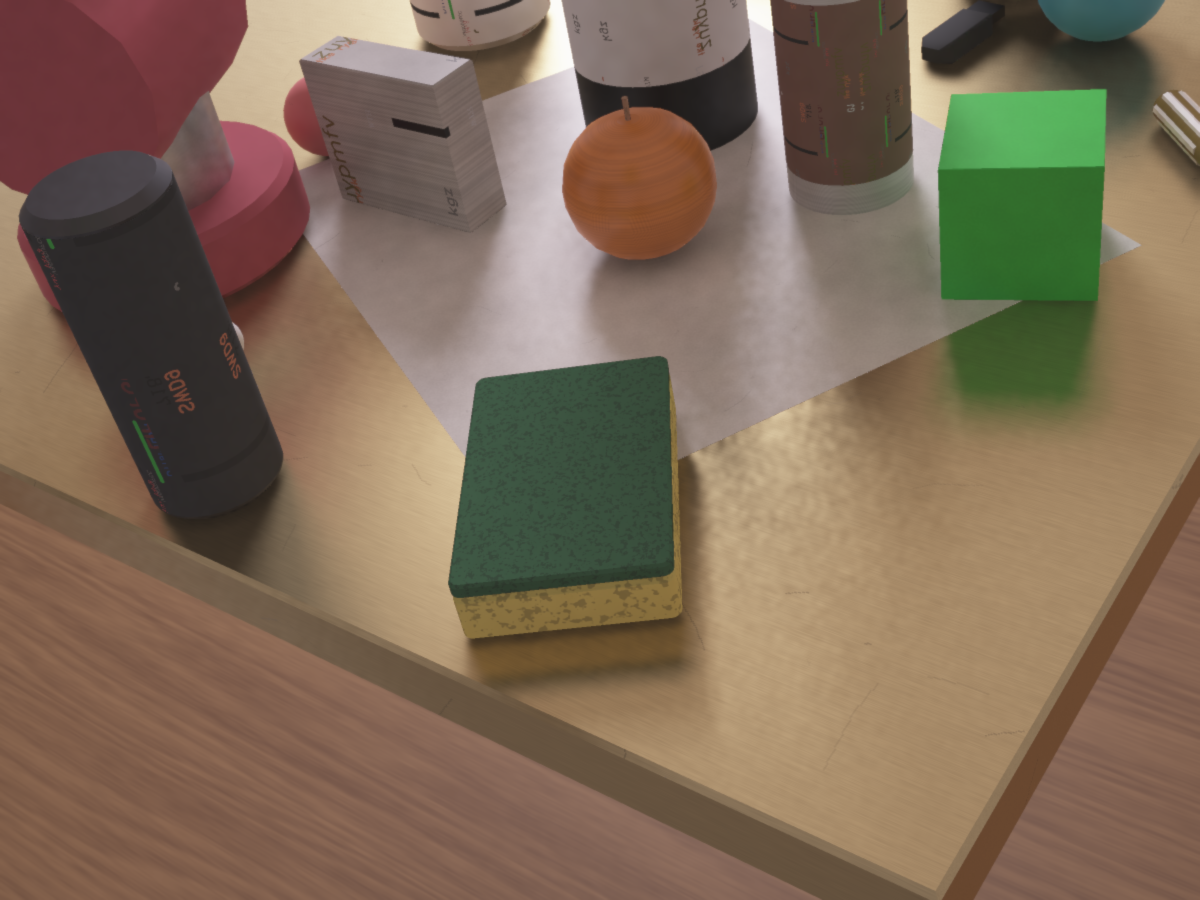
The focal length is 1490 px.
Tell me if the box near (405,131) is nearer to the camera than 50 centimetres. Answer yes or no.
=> No.
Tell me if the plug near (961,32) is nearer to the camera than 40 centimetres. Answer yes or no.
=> No.
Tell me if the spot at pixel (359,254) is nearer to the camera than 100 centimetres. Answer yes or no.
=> Yes.
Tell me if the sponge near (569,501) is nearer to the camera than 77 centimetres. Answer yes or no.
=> Yes.
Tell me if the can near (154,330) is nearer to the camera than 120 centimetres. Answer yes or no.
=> Yes.
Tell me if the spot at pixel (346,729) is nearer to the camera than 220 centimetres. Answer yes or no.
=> Yes.
